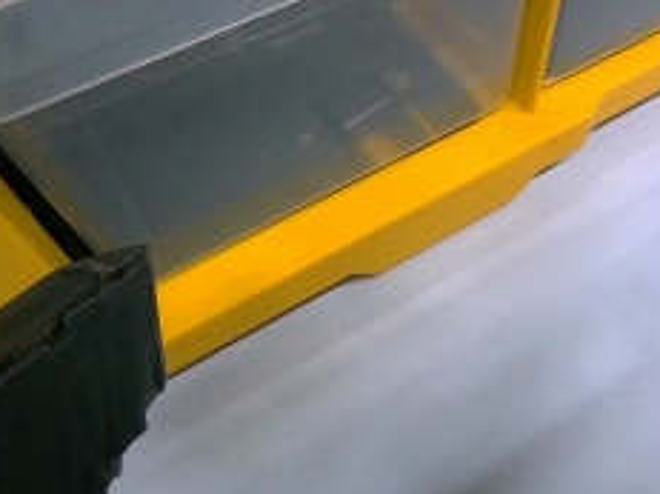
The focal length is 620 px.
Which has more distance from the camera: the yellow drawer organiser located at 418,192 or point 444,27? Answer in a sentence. The yellow drawer organiser located at 418,192 is more distant.
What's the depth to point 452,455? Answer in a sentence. The depth is 14.5 cm.
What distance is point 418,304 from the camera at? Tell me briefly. Looks like 16.7 cm.
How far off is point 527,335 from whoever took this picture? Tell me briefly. Somewhere near 15.9 cm.
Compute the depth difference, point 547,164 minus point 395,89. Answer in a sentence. Point 547,164 is farther by 3.6 cm.
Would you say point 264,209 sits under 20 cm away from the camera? Yes.
